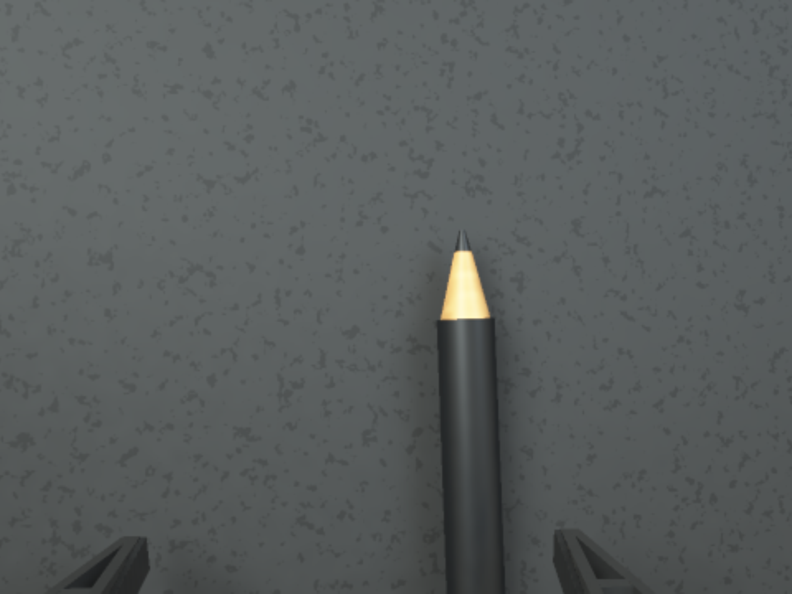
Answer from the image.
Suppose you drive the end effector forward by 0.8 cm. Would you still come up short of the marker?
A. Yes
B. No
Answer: A. Yes
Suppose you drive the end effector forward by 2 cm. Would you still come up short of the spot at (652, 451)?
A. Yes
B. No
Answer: A. Yes
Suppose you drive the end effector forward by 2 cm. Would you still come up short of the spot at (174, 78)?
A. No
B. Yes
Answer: B. Yes
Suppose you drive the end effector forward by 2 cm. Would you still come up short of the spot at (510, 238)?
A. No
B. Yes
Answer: B. Yes
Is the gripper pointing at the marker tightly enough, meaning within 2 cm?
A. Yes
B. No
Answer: B. No
